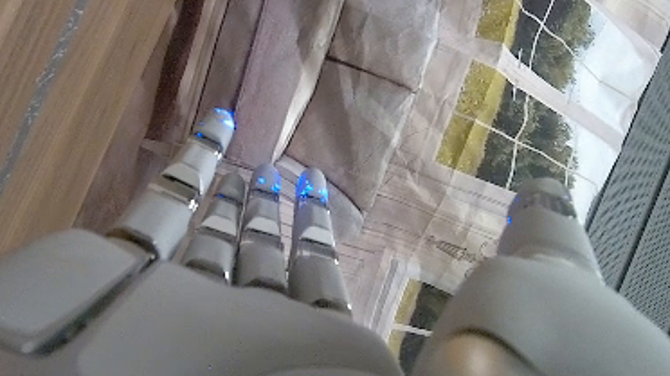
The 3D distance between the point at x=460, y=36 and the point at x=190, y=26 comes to 39.8 cm.
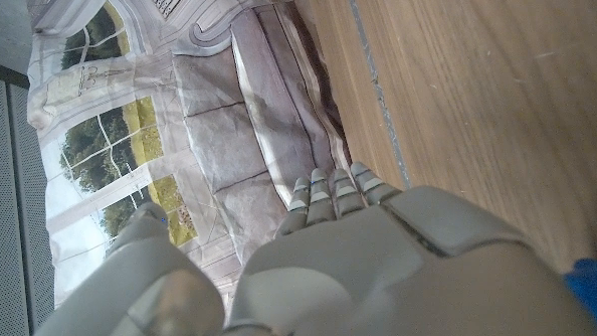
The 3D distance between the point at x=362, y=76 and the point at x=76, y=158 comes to 66.4 cm.
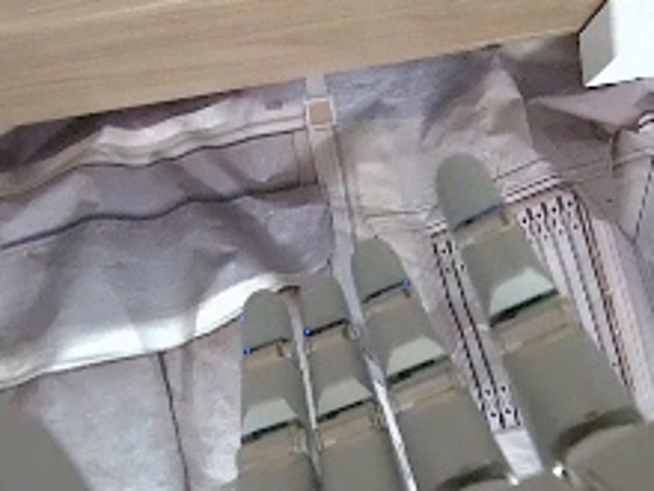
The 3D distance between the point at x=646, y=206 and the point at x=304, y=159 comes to 31.1 cm.
